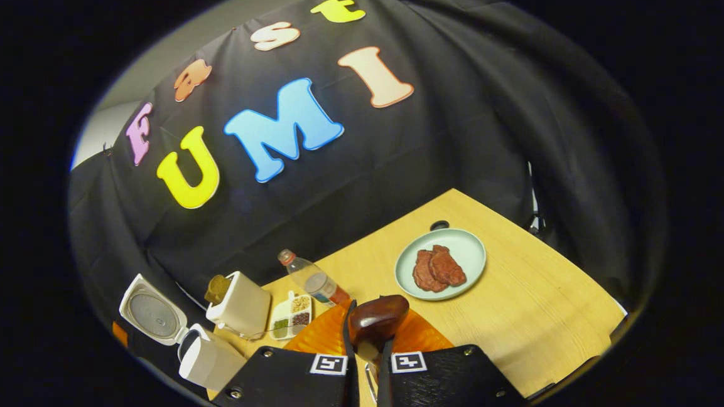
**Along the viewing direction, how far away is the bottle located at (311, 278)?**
14.1 inches

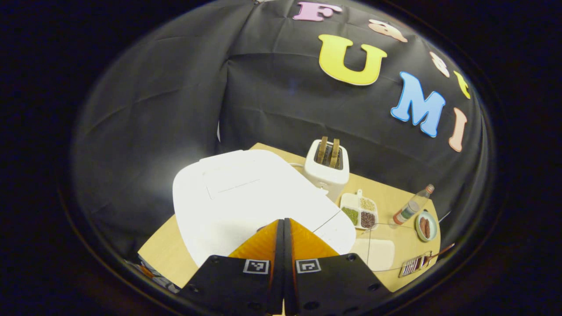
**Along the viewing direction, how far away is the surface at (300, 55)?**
19.9 inches

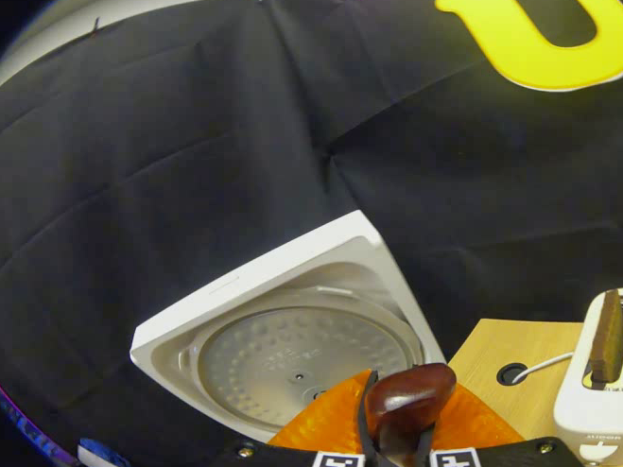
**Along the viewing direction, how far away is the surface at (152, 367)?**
7.5 inches

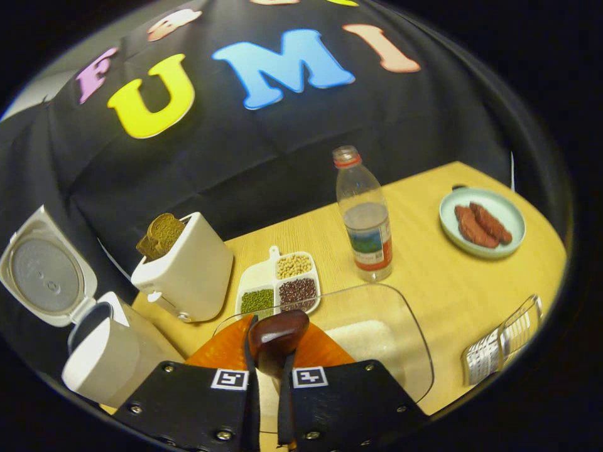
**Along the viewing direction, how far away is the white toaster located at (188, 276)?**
11.5 inches

